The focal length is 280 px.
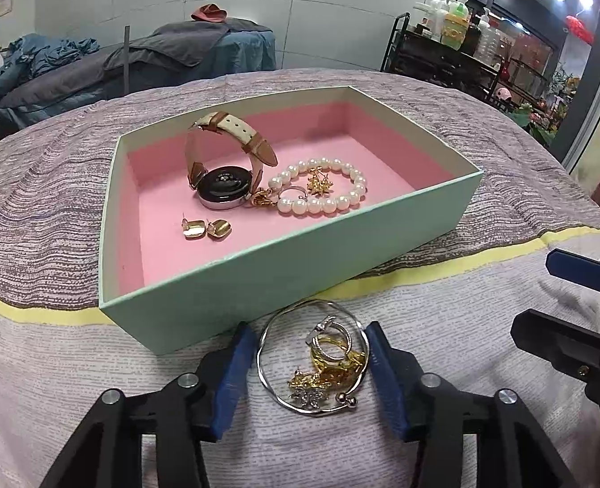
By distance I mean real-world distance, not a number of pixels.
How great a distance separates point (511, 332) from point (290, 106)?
0.714 ft

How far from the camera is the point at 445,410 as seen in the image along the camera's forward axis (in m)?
0.058

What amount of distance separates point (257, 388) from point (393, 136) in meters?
0.191

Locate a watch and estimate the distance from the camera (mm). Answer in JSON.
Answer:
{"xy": [224, 185], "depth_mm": 178}

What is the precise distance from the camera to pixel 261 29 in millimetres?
856

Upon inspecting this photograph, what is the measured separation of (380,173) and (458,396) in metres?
0.176

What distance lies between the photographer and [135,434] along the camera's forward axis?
5.7cm

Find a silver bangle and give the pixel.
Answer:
(309,366)

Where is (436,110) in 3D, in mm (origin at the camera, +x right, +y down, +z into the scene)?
(185, -186, 311)

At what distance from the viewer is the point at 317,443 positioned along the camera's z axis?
0.088 meters

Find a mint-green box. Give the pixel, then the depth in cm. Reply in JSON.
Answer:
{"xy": [309, 254], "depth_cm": 10.7}

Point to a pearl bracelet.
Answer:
[322, 186]

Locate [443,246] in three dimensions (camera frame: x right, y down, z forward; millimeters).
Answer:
(92, 1, 160)

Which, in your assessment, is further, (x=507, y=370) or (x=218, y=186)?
(x=218, y=186)

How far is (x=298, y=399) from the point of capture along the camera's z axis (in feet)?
0.329

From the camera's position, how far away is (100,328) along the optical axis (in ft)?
0.366

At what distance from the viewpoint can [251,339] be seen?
11.3 centimetres

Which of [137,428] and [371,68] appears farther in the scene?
[371,68]

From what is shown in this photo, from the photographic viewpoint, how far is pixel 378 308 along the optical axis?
0.130 metres

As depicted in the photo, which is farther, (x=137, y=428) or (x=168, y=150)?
(x=168, y=150)

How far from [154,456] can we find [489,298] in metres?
0.192
